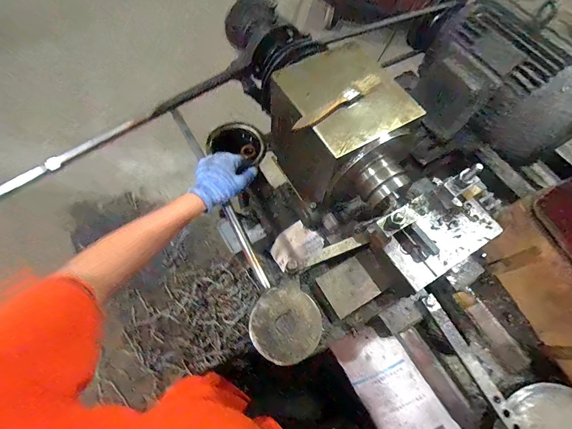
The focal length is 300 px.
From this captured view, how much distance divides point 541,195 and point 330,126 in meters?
0.380

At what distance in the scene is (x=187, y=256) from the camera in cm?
133.9

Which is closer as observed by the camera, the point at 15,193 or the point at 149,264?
the point at 15,193

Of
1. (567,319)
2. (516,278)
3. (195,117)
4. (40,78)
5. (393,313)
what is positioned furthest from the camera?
(195,117)

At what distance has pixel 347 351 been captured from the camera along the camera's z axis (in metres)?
0.554

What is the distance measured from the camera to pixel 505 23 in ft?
1.744

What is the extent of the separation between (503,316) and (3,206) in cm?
95.2

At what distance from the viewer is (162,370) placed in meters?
1.142

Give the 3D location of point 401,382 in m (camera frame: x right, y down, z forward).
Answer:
(0.199, 0.292, 0.519)

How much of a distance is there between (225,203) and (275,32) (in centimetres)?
31.8

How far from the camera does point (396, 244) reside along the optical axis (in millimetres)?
442

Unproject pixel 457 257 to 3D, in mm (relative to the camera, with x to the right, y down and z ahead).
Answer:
(251, 63, 439)

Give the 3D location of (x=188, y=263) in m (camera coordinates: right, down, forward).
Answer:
(-0.439, 0.219, 1.346)

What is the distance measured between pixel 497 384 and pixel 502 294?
0.725 ft

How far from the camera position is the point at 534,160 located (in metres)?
0.551

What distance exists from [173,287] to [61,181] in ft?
2.952

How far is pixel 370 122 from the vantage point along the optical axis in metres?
0.414

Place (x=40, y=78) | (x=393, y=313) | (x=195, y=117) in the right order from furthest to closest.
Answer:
1. (x=195, y=117)
2. (x=393, y=313)
3. (x=40, y=78)

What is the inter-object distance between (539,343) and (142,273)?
4.343 ft

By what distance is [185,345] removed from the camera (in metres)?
1.183

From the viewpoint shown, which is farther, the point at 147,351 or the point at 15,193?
the point at 147,351

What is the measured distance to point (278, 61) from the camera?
54.3 centimetres

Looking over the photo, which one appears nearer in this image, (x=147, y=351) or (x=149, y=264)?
(x=147, y=351)
